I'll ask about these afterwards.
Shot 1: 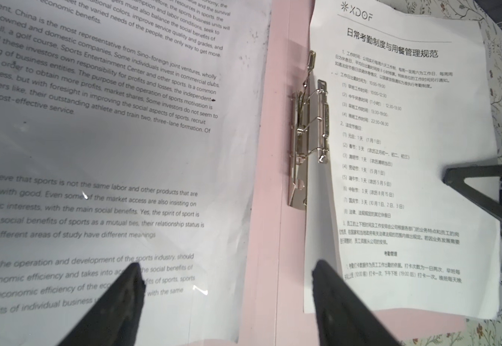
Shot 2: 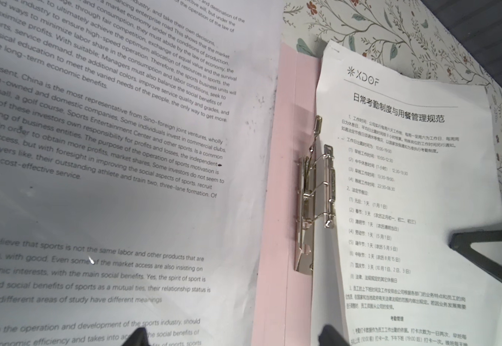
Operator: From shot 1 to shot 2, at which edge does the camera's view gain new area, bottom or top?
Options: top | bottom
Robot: top
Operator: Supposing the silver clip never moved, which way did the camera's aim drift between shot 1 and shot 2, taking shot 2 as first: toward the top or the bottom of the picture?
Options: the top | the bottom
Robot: the bottom
